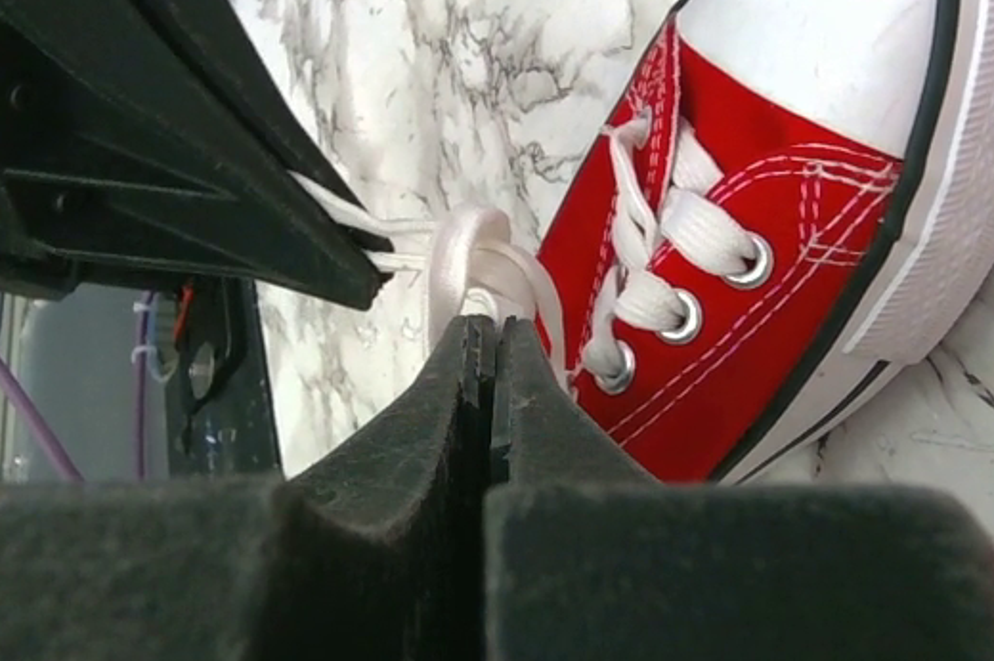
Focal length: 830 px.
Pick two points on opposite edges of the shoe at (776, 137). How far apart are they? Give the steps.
Actual span: about 8.1 cm
Endpoints: (643, 57), (988, 265)
Span in pixels = sqrt((988 - 643)^2 + (265 - 57)^2) = 403 px
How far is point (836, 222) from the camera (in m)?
0.136
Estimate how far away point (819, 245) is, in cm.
13.7
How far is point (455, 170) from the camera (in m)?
0.304
